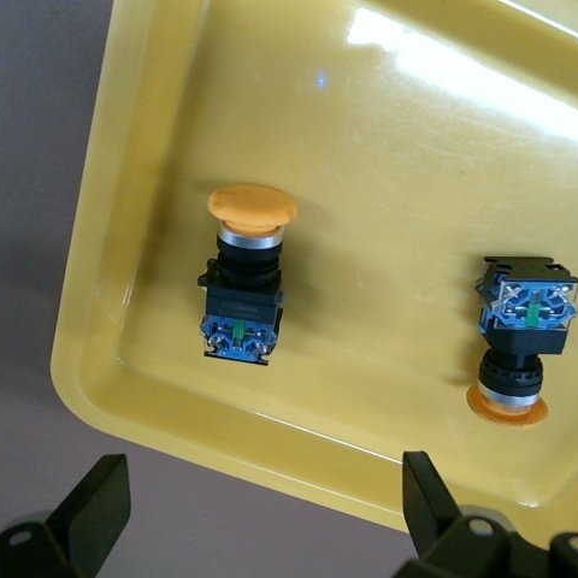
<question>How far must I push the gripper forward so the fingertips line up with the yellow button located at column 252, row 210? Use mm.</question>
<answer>39 millimetres</answer>
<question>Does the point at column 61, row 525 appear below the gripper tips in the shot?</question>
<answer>yes</answer>
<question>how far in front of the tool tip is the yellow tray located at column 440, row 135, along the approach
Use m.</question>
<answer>0.044 metres</answer>
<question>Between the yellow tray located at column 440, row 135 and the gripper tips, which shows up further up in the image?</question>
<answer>the yellow tray located at column 440, row 135</answer>
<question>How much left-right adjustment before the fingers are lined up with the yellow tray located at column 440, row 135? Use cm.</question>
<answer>7.1 centimetres to the right</answer>
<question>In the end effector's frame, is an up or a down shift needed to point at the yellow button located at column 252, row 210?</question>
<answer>up</answer>
